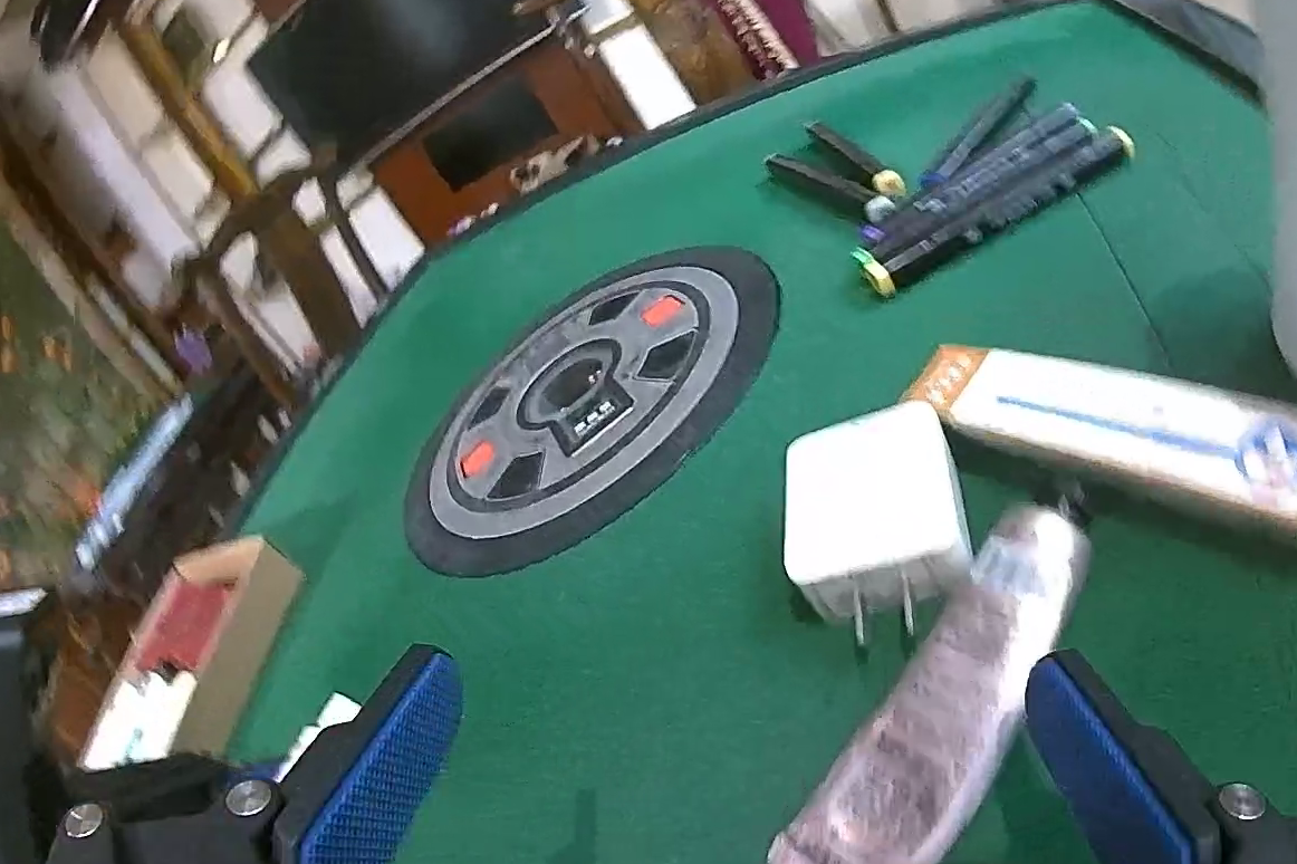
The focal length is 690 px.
The width across the white charger plug works out to 0.05 m.
A string stretched from the white charger plug at (871, 509) to the crinkled tube at (932, 721) would measure 0.06 m.
Seen from the camera, the long white carton lies at a depth of 0.15 m.
